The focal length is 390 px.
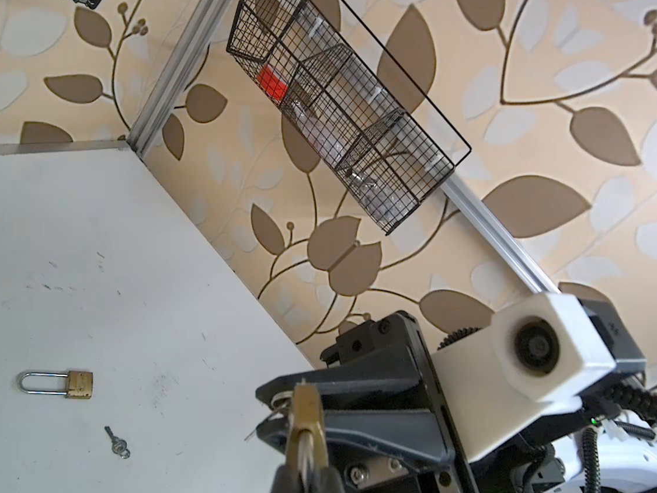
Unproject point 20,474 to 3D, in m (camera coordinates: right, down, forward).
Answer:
(-0.301, 0.209, 0.355)

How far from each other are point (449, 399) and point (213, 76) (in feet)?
2.476

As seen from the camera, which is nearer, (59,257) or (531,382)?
(531,382)

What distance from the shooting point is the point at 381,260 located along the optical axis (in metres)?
0.750

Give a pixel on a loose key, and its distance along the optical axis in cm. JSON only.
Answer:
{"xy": [115, 441], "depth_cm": 43.1}

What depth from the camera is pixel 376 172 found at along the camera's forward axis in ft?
2.015

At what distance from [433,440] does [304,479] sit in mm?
98

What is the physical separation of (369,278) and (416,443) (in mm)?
609

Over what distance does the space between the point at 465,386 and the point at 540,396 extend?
4.6 cm

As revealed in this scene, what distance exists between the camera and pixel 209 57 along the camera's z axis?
0.771 meters

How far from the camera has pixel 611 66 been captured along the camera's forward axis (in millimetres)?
575

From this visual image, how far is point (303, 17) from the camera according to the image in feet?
2.172

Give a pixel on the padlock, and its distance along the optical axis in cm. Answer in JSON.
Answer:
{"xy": [308, 422], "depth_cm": 10.5}

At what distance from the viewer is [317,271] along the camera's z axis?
79.9cm

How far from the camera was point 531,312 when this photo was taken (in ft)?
0.518

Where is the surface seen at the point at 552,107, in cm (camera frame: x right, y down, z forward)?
(33.0, -19.0, 60.5)

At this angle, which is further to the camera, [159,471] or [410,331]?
[159,471]

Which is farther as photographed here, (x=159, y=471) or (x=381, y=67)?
(x=381, y=67)

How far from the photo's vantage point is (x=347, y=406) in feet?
0.570
